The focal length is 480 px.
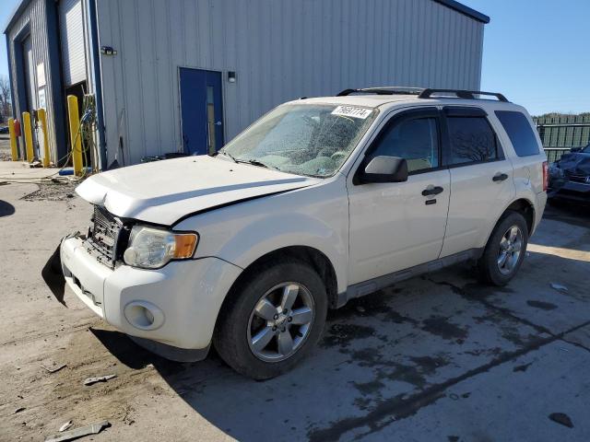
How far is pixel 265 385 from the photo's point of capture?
312cm

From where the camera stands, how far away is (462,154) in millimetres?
4320

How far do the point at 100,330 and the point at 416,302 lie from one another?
2809 millimetres

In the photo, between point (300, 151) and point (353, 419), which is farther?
point (300, 151)

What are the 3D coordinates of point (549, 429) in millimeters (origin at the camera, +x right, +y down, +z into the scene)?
(1456, 1193, 2756)

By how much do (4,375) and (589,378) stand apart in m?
3.93

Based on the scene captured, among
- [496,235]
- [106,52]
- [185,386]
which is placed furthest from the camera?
[106,52]

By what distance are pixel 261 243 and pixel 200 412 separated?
3.46ft

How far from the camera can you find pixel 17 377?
10.3ft

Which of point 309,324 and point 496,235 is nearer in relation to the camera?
point 309,324

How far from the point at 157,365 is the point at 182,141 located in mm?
7764

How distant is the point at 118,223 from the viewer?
2.90 m

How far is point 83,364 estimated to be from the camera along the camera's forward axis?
131 inches

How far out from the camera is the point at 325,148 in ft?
11.9

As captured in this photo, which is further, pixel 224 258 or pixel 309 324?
pixel 309 324

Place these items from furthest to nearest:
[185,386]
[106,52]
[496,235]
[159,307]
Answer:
[106,52]
[496,235]
[185,386]
[159,307]

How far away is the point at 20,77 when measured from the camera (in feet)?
57.9

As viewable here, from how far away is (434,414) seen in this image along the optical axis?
285 cm

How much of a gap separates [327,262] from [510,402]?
1.44 metres

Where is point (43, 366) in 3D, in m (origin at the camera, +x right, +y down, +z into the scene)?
(-1.71, 0.99, 3.28)

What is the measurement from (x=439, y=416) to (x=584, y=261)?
442cm

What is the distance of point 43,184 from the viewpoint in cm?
1032

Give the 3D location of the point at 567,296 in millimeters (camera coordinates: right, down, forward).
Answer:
(2766, 763, 4898)
